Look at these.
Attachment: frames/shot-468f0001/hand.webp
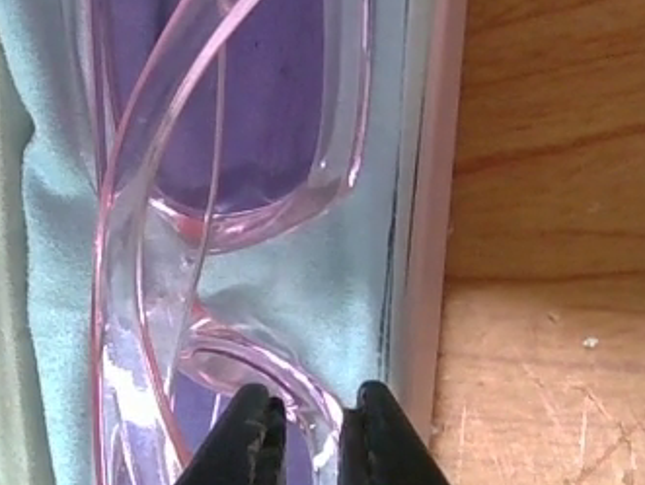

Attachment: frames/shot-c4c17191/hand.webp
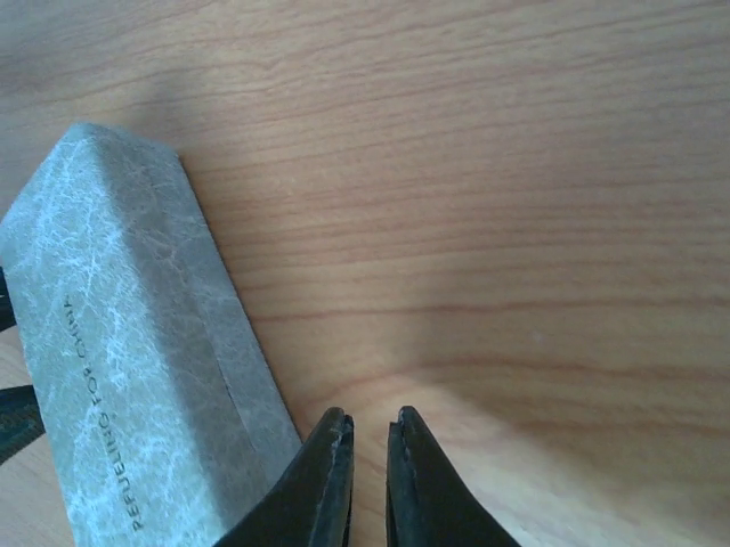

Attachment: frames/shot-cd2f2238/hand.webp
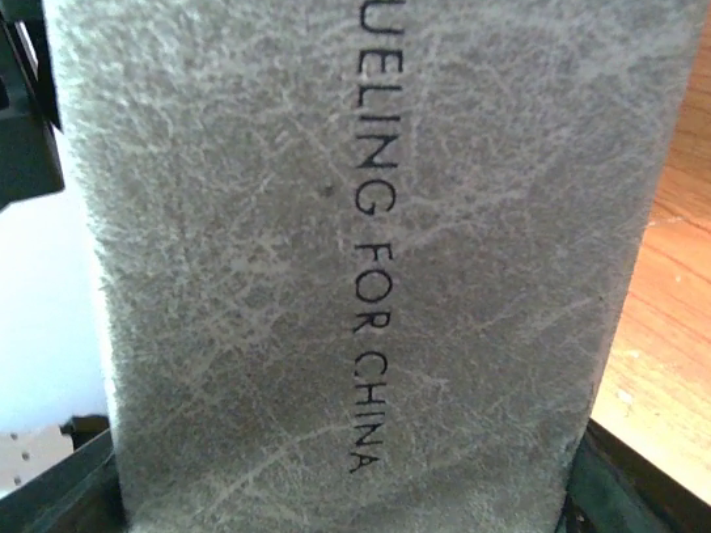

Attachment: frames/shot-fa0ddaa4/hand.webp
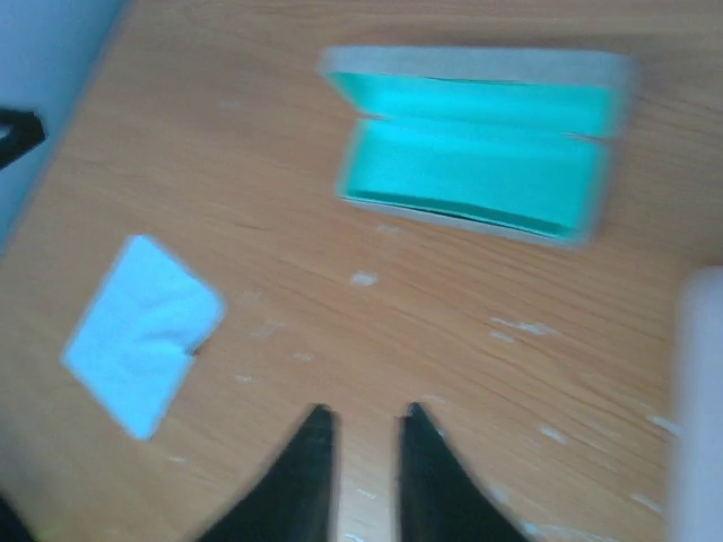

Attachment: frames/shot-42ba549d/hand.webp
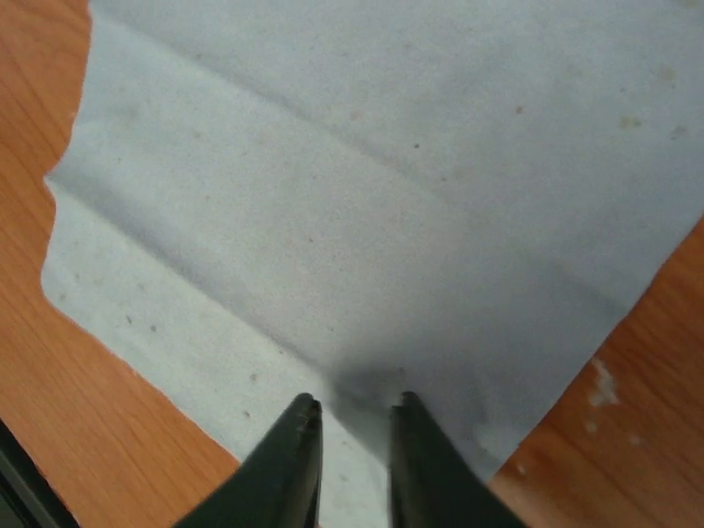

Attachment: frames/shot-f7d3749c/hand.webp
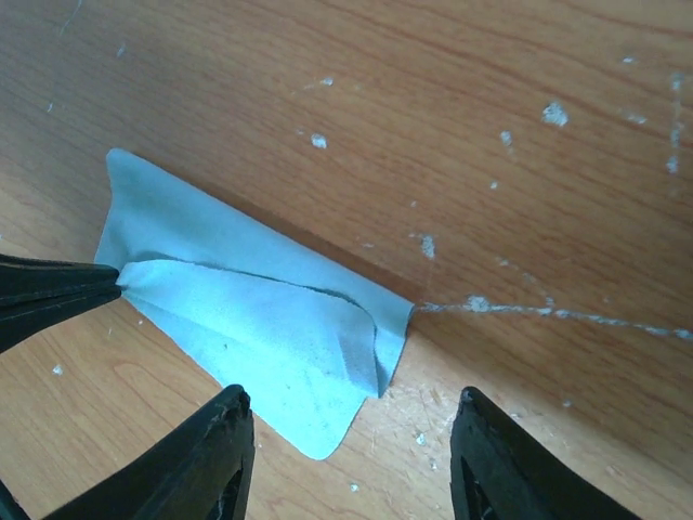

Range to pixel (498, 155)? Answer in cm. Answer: 11.2 centimetres
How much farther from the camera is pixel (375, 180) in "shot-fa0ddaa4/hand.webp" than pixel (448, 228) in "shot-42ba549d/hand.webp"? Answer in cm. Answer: 23.3 centimetres
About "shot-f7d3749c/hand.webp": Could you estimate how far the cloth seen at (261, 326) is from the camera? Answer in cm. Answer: 14.8 centimetres
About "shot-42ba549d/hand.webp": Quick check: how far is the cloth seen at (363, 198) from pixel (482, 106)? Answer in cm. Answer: 2.9 centimetres
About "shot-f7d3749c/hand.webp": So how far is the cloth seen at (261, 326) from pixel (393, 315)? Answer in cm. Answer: 4.9 centimetres
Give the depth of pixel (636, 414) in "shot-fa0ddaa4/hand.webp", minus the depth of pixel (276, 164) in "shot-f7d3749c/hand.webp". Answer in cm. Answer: 9.0 centimetres
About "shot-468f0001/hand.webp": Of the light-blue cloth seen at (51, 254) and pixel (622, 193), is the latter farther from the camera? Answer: No
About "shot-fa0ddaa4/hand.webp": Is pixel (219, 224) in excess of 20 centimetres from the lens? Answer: Yes
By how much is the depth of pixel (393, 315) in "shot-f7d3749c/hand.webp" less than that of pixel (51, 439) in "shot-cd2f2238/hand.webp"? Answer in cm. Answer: 27.4 centimetres
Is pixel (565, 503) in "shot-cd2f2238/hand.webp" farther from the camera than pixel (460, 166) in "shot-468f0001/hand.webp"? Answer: No
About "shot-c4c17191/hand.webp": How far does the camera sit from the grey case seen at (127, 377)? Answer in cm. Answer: 11.0 centimetres
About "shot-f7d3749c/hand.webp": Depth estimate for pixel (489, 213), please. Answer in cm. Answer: 11.4 centimetres
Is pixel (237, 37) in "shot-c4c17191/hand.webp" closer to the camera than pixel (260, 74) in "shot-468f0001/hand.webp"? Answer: No
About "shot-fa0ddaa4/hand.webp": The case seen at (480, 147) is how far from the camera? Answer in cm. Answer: 29.1 centimetres
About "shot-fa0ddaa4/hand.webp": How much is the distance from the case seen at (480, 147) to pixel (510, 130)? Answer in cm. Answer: 2.2 centimetres
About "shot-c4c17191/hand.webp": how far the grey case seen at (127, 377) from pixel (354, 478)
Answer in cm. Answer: 6.4 centimetres
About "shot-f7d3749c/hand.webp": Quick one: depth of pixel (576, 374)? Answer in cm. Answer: 10.7 centimetres
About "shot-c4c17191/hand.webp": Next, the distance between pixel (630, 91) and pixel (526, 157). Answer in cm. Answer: 2.2 centimetres
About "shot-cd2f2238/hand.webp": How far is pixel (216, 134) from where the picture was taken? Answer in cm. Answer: 5.6 centimetres
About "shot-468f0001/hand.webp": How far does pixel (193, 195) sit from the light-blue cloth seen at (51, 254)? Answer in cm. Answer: 2.6 centimetres
